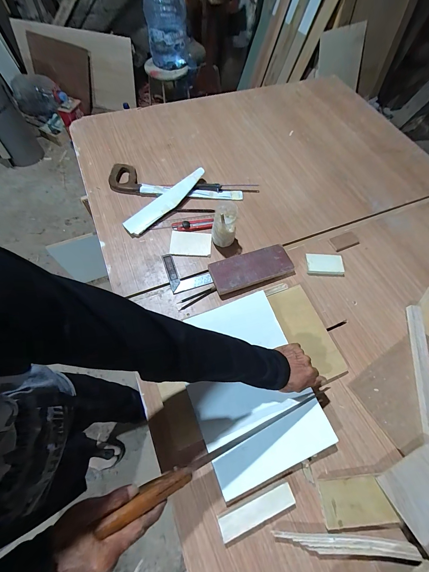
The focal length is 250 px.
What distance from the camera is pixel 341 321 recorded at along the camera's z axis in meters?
0.607

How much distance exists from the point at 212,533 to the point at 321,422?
0.888 feet

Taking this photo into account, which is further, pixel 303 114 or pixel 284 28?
pixel 284 28

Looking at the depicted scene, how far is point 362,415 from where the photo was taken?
1.678 ft

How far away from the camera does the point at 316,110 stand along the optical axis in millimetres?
963

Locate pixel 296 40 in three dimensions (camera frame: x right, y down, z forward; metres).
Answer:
(0.568, -1.696, 1.693)

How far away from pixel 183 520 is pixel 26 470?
0.884 feet

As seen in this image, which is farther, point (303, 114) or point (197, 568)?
point (303, 114)

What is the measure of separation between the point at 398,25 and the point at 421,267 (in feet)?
7.532

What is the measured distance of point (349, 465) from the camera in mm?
475

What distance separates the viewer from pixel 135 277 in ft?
2.048

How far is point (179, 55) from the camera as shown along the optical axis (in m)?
1.488

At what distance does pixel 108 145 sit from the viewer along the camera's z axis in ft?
2.877

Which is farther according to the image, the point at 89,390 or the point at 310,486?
the point at 89,390

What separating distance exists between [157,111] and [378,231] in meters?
0.878

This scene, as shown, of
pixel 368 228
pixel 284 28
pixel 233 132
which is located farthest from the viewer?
pixel 284 28

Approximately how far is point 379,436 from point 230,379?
34.0 centimetres

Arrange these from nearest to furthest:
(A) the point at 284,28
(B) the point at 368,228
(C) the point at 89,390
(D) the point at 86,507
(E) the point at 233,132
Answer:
(D) the point at 86,507
(C) the point at 89,390
(B) the point at 368,228
(E) the point at 233,132
(A) the point at 284,28

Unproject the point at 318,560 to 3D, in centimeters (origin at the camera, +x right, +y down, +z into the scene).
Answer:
(17.5, 46.2, 41.3)

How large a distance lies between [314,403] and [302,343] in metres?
0.125

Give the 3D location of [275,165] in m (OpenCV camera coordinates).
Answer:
(0.202, -0.402, 0.816)

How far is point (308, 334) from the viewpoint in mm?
566

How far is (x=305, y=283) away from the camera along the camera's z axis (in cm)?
64.1
